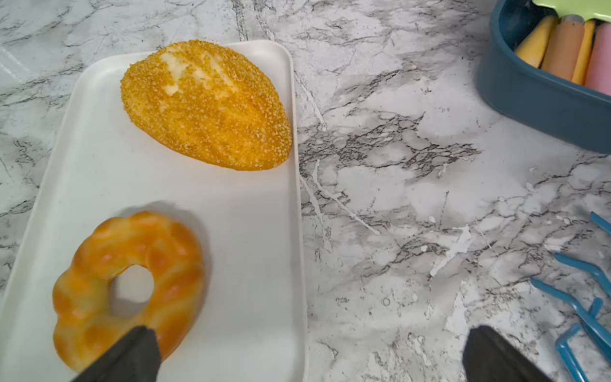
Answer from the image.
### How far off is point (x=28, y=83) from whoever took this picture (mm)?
335

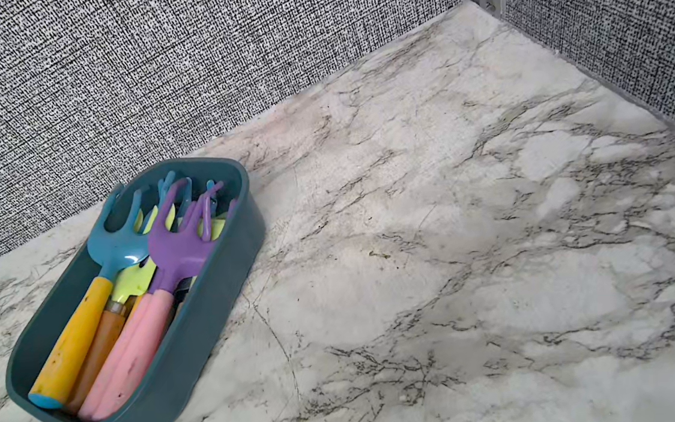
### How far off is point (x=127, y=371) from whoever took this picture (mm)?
277

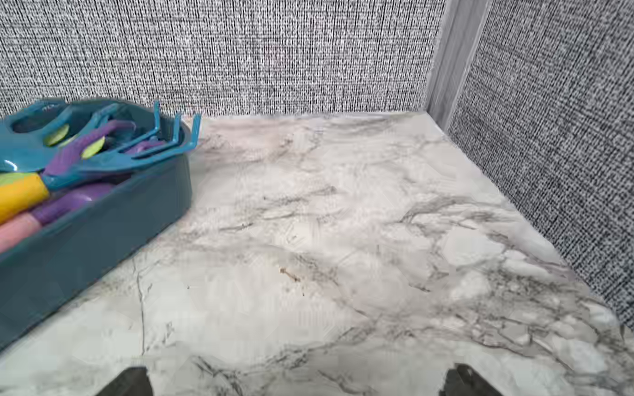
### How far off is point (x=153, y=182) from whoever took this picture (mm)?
226

